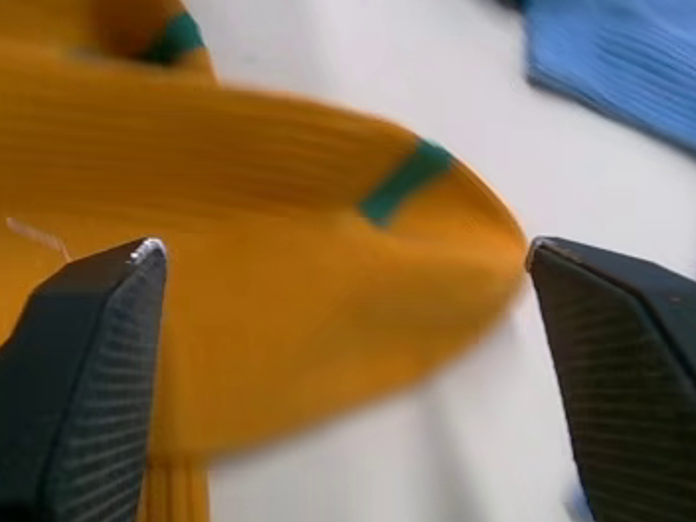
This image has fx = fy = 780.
Query: What's the z-distance of the surface at (30, 428) from the camera?
A) 2.4 inches
B) 1.2 inches
Result: A) 2.4 inches
Query: Give the depth of the surface at (348, 497) relative to the camera.
A) 5.7 inches
B) 3.0 inches
C) 10.8 inches
Result: A) 5.7 inches
Query: how far the surface at (586, 279) from the surface at (30, 428)
A) 2.3 inches
B) 1.5 inches
C) 3.6 inches
Result: A) 2.3 inches
Query: Not the pixel distance, the real one: how far is the surface at (348, 497) from the surface at (495, 109)?
A) 2.4 inches
B) 4.4 inches
Result: B) 4.4 inches
Query: Where along the depth axis is the surface at (121, 151), counting from the camera?
A) 5.6 inches
B) 8.4 inches
Result: A) 5.6 inches
Query: What depth does the camera see the surface at (495, 109) at?
A) 13.1 inches
B) 8.2 inches
Result: B) 8.2 inches
